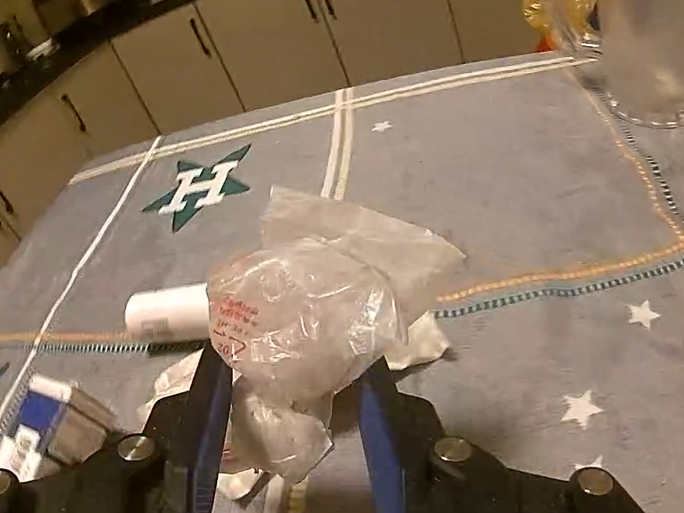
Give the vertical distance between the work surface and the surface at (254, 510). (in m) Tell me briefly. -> The surface at (254, 510) is 0.000 m above the work surface.
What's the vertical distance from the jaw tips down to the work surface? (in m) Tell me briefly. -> The fingertips are 0.079 m off the work surface.
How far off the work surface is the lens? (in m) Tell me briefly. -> The lens's height over the work surface is 0.182 m.
